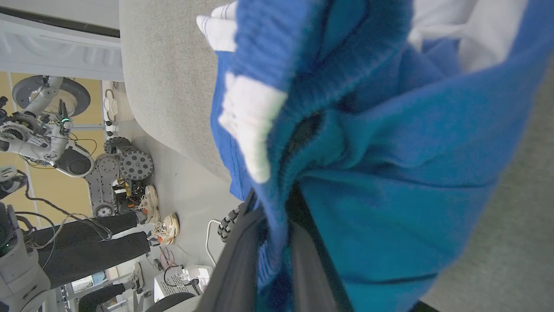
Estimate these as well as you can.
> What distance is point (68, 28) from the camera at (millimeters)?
It's about 844 millimeters away.
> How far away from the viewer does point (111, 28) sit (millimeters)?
Estimated at 944 millimeters.
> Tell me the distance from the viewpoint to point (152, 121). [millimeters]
Roughly 399 millimeters.
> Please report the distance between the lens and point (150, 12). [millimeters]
Its depth is about 286 millimeters.
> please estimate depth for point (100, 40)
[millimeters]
941 millimeters.
